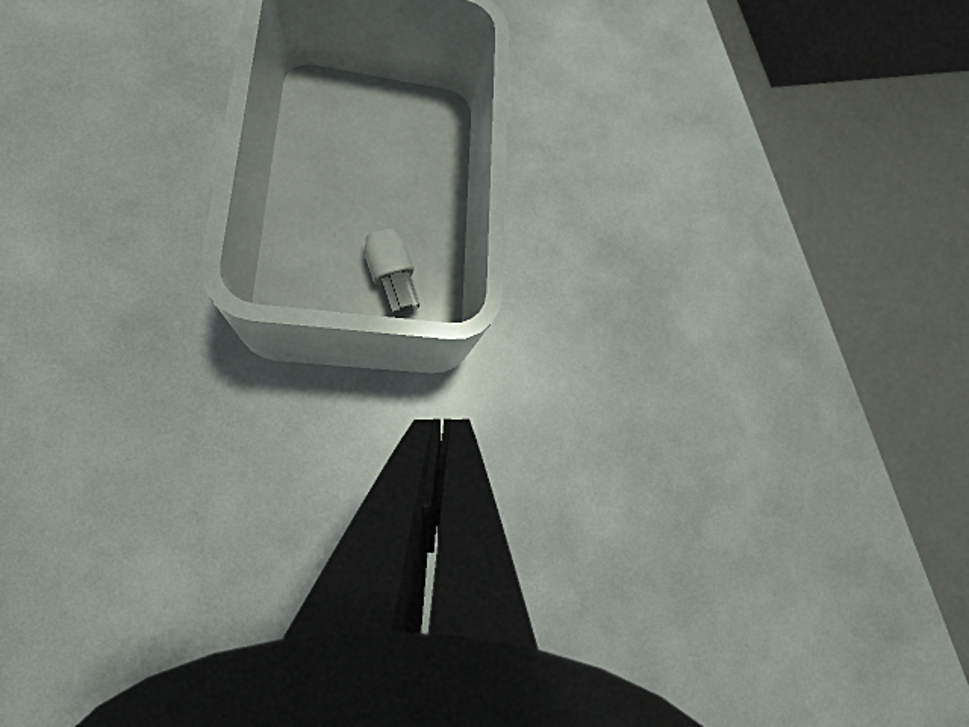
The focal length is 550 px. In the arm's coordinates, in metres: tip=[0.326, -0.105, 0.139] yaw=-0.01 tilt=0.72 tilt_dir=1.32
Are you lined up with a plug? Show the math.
Plug: at (392, 270)
Where the gripper would land if lowered vertically: (414, 459)
Offset right in the image ≈ -0.012 m
Offset up in the image ≈ 0.074 m
Image right, in the arm's axes = (cos(yaw), sin(yaw)) = (cos(-0.01), sin(-0.01)) = (1.000, -0.010)
Image up, in the arm's axes = (-sin(yaw), cos(yaw)) = (0.010, 1.000)
Move = offset right * image right + offset up * image up = -0.012 * (1.000, -0.010) + 0.074 * (0.010, 1.000) = (-0.011, 0.074) m
Goal = tip + move = (0.326, -0.105) + (-0.011, 0.074) = (0.315, -0.031) m
Distance to move = sqrt((-0.011)^2 + 0.074^2) = 0.075 m
Lined up (within 0.02 m)? 0.075 >= 0.02, so no
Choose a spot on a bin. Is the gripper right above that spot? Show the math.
Bin: at (353, 165)
Where the gripper would land if lowered vertically: (414, 459)
Offset right in the image ≈ -0.029 m
Offset up in the image ≈ 0.127 m
Image right, in the arm's axes = (cos(yaw), sin(yaw)) = (cos(-0.01), sin(-0.01)) = (1.000, -0.010)
Image up, in the arm's axes = (-sin(yaw), cos(yaw)) = (0.010, 1.000)
Move = offset right * image right + offset up * image up = -0.029 * (1.000, -0.010) + 0.127 * (0.010, 1.000) = (-0.028, 0.127) m
Goal = tip + move = (0.326, -0.105) + (-0.028, 0.127) = (0.298, 0.022) m
Distance to move = sqrt((-0.028)^2 + 0.127^2) = 0.130 m
Lined up (within 0.02 m)? 0.130 >= 0.02, so no
